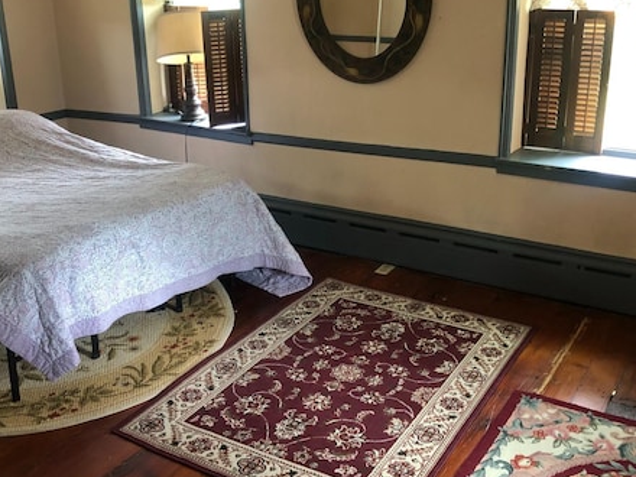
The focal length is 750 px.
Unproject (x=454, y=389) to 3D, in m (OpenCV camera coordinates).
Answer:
(0.57, 0.63, 3.17)

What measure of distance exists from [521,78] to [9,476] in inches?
117

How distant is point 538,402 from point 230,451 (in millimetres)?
1250

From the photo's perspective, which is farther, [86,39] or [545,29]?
[86,39]

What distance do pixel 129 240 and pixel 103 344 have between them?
57cm

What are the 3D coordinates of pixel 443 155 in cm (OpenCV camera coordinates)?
(68, -45, 409)

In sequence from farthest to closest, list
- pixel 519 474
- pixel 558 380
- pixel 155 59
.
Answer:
pixel 155 59
pixel 558 380
pixel 519 474

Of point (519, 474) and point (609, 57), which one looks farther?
point (609, 57)

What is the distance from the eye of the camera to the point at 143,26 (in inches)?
196

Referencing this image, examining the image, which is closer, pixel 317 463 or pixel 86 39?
pixel 317 463

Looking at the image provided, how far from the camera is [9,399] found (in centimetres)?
314

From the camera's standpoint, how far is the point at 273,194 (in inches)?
189

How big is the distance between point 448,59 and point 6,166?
2508 mm

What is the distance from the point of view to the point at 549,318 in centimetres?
377

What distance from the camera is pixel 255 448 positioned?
2.82 m

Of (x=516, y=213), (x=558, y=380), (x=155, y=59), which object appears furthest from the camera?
(x=155, y=59)

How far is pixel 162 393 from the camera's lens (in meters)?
3.19

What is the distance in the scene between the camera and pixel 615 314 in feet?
12.4

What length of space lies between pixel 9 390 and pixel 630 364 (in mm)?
2688

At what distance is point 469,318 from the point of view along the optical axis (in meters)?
3.76

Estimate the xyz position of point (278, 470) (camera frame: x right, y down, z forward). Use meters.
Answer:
(-0.14, 0.82, 2.70)

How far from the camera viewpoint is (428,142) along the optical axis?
4.12 m

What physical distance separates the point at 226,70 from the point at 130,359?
2024 millimetres
